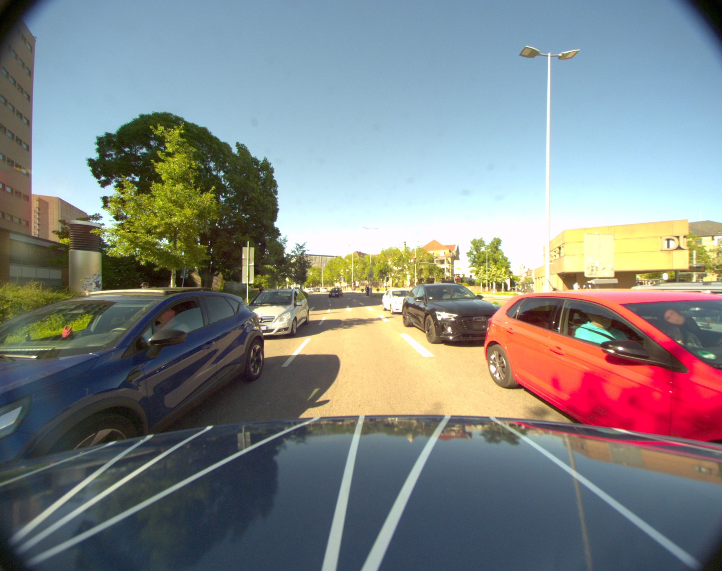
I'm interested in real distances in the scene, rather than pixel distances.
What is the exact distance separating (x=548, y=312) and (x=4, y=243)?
26.8m

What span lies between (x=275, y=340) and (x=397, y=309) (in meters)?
7.48

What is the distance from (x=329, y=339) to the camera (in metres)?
8.38

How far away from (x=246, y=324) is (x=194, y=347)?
133cm

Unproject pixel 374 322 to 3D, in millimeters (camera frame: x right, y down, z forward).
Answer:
(578, 1603, 12047)

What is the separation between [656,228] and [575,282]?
8.30 metres

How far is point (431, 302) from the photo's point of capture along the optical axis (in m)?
7.44

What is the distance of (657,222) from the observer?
24.7 m

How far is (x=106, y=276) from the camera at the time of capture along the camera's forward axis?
1428 cm

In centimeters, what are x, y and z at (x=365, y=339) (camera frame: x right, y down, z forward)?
(10, 166, 832)

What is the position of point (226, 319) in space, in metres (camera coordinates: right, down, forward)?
(-2.07, 0.47, 3.85)

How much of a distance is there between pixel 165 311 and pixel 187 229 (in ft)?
17.5

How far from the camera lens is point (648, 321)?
2.16m

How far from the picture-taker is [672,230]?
2421cm

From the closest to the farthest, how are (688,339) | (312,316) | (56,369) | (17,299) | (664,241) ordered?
(56,369), (688,339), (17,299), (312,316), (664,241)

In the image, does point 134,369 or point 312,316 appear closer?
point 134,369

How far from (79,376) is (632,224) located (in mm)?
38228

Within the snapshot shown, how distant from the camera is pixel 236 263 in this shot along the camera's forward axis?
1010 inches

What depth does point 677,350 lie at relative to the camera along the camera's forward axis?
2510mm

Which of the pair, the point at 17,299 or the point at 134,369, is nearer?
the point at 134,369

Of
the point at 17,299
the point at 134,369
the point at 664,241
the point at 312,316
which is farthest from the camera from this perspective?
the point at 664,241

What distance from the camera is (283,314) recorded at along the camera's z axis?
8181mm

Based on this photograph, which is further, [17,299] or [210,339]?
[17,299]
